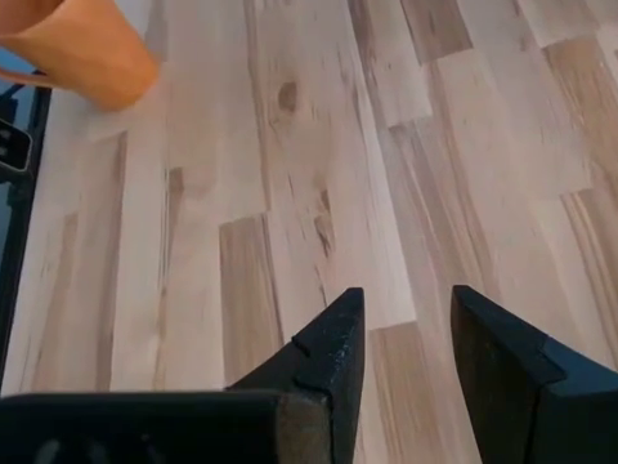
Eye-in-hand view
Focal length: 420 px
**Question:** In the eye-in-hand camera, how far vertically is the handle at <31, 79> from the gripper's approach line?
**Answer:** 5.4 centimeters up in the wrist view.

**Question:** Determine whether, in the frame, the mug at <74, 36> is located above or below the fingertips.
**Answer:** The mug at <74, 36> appears above the fingertips in the frame.

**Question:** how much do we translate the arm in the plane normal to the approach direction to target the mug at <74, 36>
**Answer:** I'd say 23.6 centimeters left and 8.5 centimeters up.

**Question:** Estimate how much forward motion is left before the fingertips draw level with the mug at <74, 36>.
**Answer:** Roughly 25.1 centimeters.

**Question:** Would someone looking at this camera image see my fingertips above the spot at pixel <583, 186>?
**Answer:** No.

